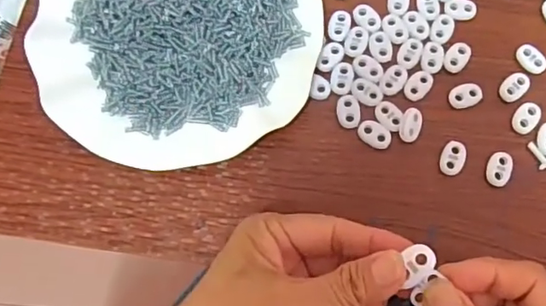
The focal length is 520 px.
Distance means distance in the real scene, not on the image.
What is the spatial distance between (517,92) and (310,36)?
145 millimetres

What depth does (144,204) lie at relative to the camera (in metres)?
0.360

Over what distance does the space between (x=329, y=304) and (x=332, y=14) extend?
0.207 metres

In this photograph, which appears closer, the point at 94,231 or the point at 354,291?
the point at 354,291

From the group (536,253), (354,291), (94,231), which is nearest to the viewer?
(354,291)

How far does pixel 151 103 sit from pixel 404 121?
0.538ft

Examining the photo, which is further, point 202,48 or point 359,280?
point 202,48

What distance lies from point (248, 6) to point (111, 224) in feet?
0.546

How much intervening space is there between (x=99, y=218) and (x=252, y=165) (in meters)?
0.102

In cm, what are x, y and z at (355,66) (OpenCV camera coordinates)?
(5.7, -6.0, 35.0)

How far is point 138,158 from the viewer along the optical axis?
34.0cm

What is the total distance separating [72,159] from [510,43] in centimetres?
30.6

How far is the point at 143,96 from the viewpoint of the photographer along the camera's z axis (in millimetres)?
352

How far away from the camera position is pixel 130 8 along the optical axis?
0.357m

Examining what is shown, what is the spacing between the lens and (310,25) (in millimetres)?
345

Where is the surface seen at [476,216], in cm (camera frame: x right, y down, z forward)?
(13.1, 4.1, 32.6)

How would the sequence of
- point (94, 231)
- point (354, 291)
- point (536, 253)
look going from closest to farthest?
1. point (354, 291)
2. point (536, 253)
3. point (94, 231)

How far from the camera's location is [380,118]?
34.1 centimetres

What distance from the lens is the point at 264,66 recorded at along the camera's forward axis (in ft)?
1.135

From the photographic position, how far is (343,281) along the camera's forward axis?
0.774 feet

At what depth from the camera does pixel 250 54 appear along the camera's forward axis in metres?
0.347

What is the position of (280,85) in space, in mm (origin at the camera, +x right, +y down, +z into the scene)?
(6, -44, 342)
